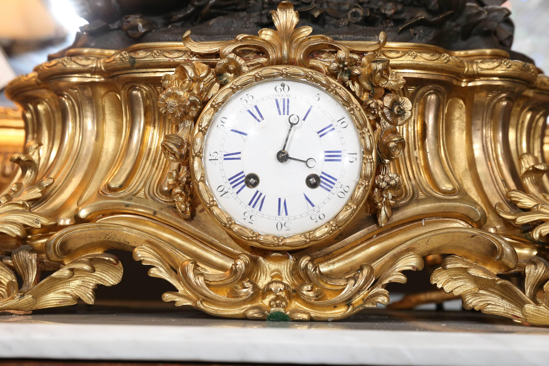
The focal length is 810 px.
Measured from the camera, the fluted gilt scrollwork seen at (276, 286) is 48.4 centimetres away.
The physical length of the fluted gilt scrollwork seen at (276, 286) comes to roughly 16.3 centimetres.
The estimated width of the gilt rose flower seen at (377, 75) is 2.3 centimetres.
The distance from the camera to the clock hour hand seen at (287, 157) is 48.6 centimetres.
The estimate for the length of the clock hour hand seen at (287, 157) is 2.4 centimetres.
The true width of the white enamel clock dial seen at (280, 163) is 9.5 centimetres.
